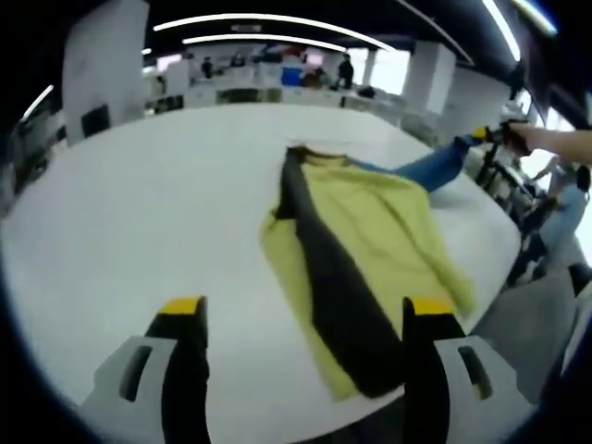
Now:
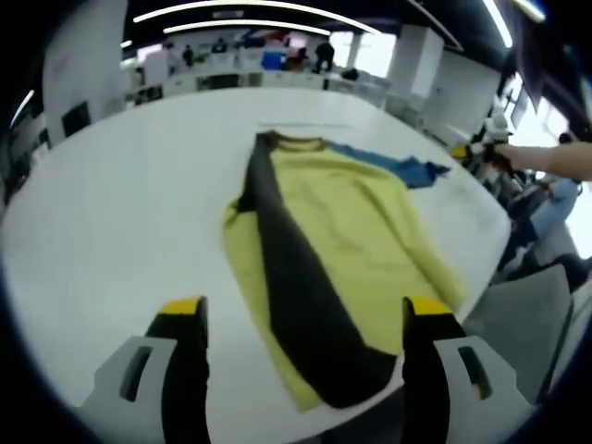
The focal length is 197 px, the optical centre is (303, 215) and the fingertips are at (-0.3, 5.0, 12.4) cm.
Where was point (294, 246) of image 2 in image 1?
[333, 251]
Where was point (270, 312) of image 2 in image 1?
[312, 310]
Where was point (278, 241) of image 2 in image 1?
[319, 247]
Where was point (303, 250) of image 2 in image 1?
[341, 254]
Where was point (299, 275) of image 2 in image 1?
[339, 275]
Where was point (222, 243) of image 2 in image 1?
[263, 249]
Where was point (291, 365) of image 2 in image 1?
[332, 358]
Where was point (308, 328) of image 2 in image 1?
[348, 322]
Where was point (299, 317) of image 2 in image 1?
[340, 313]
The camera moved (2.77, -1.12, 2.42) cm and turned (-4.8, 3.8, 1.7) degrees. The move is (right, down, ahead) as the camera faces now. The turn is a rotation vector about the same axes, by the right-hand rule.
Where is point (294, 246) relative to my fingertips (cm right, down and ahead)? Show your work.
In image 1: (333, 251)
Lens distortion: small
Without the rotation = (333, 251) rotated by (4.8, -3.8, -1.7) degrees = (320, 233)
Disparity in x = 320 − 294 = 26 px
Pixels from centre = 320 − 303 = 17 px
Depth = (focal length × move right − pixels from centre × move ahead) ÷ disparity = (197 × 2.77 − 17 × 2.42) ÷ 26 = (545.69 − 41.14) ÷ 26 = 504.55 ÷ 26 = 19.4 cm
Right of the camera = (x − centre x) × depth ÷ focal length = (294 − 303) × 19.4 ÷ 197 = -0.9 cm
Down from the camera = (y − centre y) × depth ÷ focal length = (246 − 215) × 19.4 ÷ 197 = 3.1 cm
Offset = (right, down, depth) − fingertips = (-0.9, 3.1, 19.4) − (-0.3, 5.0, 12.4) = (-0.6, -1.9, 7.0) cm
Between the fingers? no
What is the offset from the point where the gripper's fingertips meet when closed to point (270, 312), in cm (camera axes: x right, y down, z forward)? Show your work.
In image 1: (312, 310)
Lens distortion: too large to triangulate
Depth ≈ 15.9 cm
Right of the camera ≈ -2.9 cm
Down from the camera ≈ 8.6 cm
Offset = (right, down, depth) − fingertips = (-2.9, 8.6, 15.9) − (-0.3, 5.0, 12.4) = (-2.6, 3.6, 3.5) cm
Between the fingers? no
